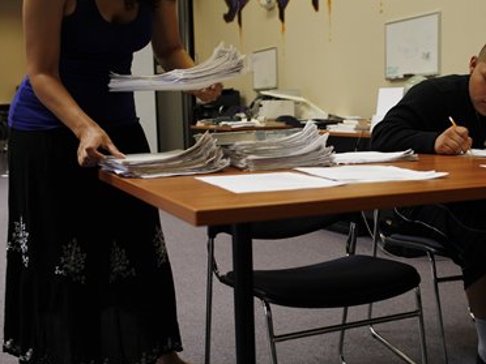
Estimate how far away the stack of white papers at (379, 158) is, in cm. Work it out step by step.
Edge pixels: (333, 158), (415, 155)
Real size: about 20.7 cm
Size in pixels = sqrt((415 - 333)^2 + (158 - 155)^2) = 82 px
Focal length: about 630 px
Depth = focal length * real size / size in pixels = 630 * 20.7 / 82 = 159.0 cm
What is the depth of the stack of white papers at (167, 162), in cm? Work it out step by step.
Edge pixels: (101, 168), (216, 140)
Real size: about 23.9 cm
Size in pixels = sqrt((216 - 101)^2 + (168 - 140)^2) = 118 px
Depth = focal length * real size / size in pixels = 630 * 23.9 / 118 = 127.6 cm
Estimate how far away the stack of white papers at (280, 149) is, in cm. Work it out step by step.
Edge pixels: (228, 156), (332, 147)
Real size: about 23.2 cm
Size in pixels = sqrt((332 - 228)^2 + (156 - 147)^2) = 104 px
Depth = focal length * real size / size in pixels = 630 * 23.2 / 104 = 140.5 cm
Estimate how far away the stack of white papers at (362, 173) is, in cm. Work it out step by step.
Edge pixels: (299, 171), (446, 172)
Real size: about 28.8 cm
Size in pixels = sqrt((446 - 299)^2 + (172 - 171)^2) = 147 px
Depth = focal length * real size / size in pixels = 630 * 28.8 / 147 = 123.4 cm
